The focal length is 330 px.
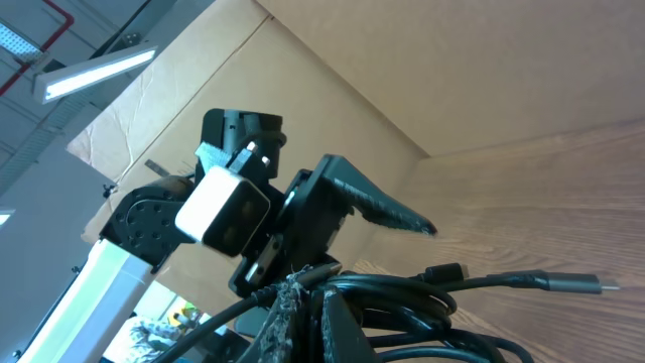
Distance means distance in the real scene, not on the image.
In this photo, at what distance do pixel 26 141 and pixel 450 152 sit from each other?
4147 millimetres

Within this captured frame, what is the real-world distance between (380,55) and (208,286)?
2.451 ft

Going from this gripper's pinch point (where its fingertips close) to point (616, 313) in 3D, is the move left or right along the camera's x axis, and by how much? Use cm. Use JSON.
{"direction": "right", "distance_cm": 33.7}

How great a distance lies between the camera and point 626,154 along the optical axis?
1.566 feet

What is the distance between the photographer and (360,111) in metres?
1.056

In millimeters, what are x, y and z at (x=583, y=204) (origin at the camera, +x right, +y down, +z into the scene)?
(394, 37, 485)

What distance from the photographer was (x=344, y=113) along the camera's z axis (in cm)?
104.4

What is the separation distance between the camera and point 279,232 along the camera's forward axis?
225 millimetres

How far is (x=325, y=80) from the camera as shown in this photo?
1.035m

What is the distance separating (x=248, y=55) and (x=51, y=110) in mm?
3472

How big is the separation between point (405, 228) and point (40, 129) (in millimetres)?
4401

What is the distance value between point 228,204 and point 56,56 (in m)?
4.095

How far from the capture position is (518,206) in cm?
59.4

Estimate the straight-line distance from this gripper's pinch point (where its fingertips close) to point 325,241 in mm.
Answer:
154

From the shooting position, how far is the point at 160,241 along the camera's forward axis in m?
0.274

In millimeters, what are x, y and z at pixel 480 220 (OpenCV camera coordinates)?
(323, 82, 657)

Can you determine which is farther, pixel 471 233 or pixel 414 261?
pixel 414 261

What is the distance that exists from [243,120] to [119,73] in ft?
12.787

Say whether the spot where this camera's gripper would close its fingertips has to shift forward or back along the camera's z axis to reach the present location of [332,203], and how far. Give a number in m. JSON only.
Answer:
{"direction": "forward", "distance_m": 0.146}

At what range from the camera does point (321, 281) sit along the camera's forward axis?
0.120 m

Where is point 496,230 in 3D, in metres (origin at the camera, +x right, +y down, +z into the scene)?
(0.327, 0.094, 0.602)

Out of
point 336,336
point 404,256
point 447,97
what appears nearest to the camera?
point 336,336

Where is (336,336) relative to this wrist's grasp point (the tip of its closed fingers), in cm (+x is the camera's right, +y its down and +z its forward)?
(0.3, -0.4, -3.1)

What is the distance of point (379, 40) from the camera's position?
2.355 feet

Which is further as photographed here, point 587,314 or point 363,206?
point 587,314

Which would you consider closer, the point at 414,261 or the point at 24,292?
the point at 414,261

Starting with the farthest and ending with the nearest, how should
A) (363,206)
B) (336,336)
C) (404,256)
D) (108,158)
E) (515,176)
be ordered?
(108,158)
(404,256)
(515,176)
(363,206)
(336,336)
